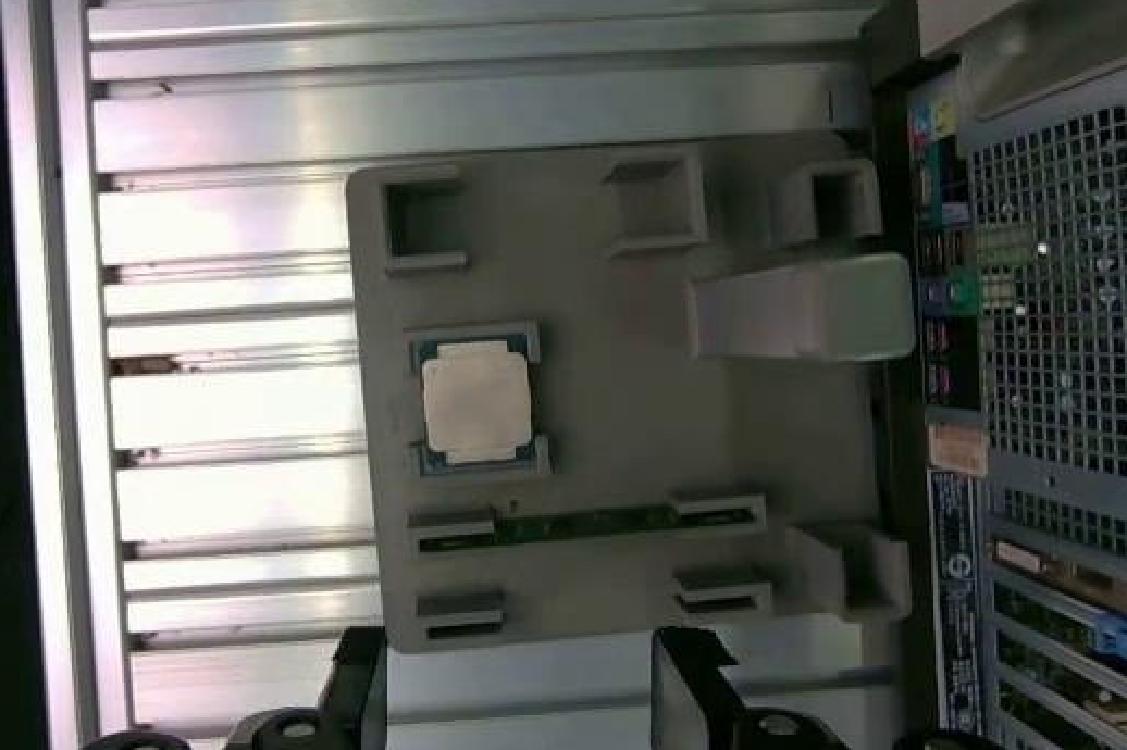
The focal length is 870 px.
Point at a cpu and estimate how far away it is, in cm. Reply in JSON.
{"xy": [477, 401], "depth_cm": 35.2}
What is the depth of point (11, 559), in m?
1.165
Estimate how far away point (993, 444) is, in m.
0.319
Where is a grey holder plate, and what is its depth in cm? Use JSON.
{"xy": [649, 446], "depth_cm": 36.9}
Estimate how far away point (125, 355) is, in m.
0.371
